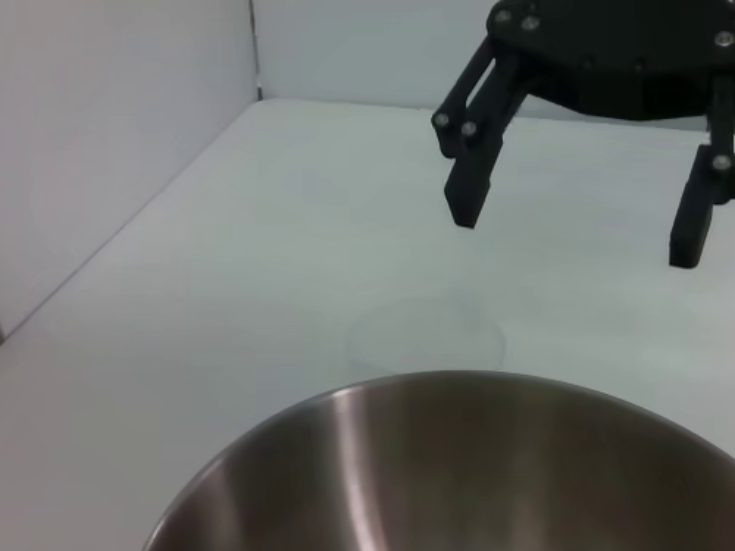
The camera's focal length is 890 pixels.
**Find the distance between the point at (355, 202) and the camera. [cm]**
about 66.8cm

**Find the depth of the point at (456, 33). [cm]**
about 76.9cm

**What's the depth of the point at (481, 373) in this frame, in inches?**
about 14.4in

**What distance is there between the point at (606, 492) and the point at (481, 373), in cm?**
about 6.6cm

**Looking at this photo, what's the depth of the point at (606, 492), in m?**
about 0.351m

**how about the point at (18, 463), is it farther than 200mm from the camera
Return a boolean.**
true

